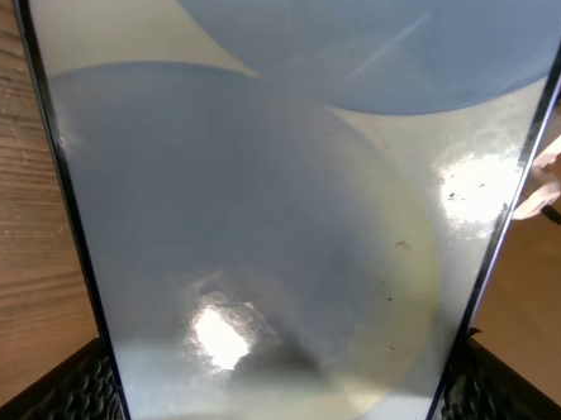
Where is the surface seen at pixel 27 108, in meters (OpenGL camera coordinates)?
(-0.087, 0.035, -0.137)

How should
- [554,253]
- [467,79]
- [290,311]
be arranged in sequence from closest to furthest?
[467,79] < [290,311] < [554,253]

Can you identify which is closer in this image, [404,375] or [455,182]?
[455,182]

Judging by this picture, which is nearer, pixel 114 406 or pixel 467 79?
pixel 467 79

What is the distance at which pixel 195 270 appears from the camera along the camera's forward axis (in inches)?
3.03

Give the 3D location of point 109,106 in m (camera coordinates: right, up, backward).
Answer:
(-0.026, 0.016, -0.062)

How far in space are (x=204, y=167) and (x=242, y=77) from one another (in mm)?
16

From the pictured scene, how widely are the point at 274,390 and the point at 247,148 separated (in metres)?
0.058

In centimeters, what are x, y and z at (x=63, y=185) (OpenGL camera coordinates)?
(-3.7, 0.4, -6.8)

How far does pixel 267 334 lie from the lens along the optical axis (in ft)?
0.279

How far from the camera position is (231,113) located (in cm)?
6.3

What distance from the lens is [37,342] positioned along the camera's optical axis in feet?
0.830

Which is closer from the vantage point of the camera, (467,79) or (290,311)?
(467,79)

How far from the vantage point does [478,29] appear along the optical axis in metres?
0.058

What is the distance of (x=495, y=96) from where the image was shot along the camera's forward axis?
0.063 metres

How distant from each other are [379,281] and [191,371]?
45 millimetres

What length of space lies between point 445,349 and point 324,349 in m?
0.026

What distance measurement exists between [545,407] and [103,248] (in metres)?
0.077

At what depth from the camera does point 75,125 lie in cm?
6.3

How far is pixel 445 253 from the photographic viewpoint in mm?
76

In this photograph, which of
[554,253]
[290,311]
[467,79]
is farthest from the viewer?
[554,253]

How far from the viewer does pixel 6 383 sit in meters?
0.273
